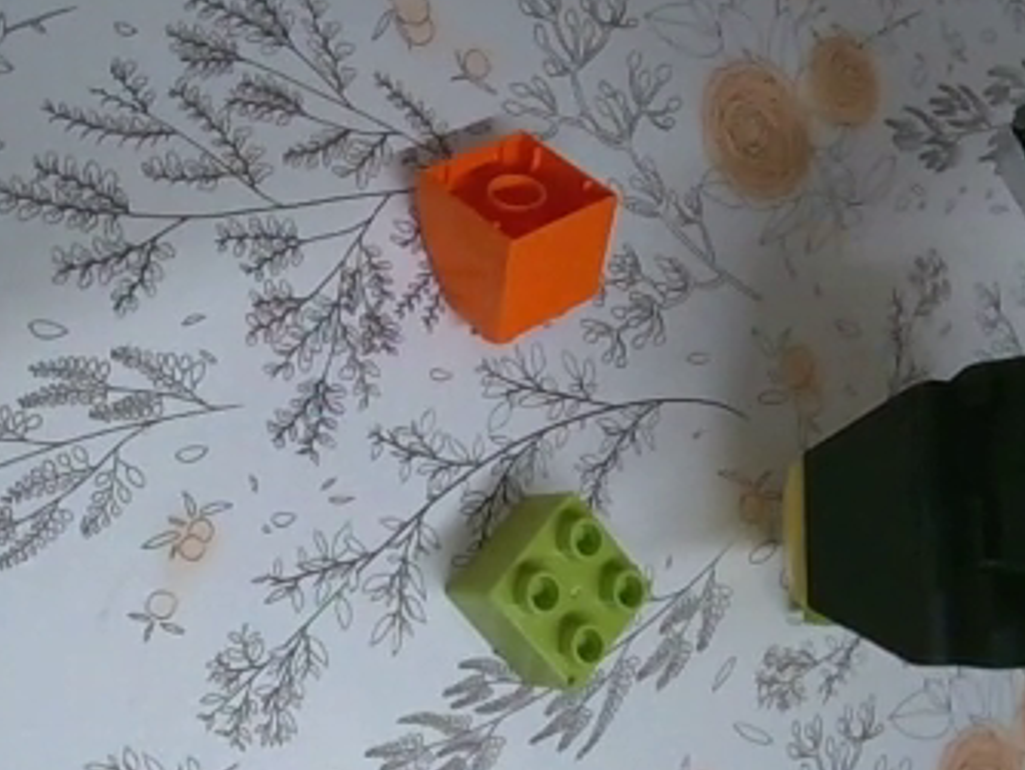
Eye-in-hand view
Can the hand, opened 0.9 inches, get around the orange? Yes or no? No
